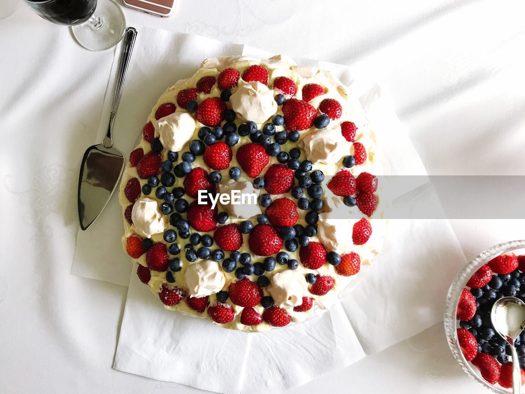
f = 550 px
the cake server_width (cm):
5
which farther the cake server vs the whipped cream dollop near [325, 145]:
cake server
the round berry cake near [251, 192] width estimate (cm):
32
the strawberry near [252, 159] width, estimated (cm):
4
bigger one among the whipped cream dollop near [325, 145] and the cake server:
cake server
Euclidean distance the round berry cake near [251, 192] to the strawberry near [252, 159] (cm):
4
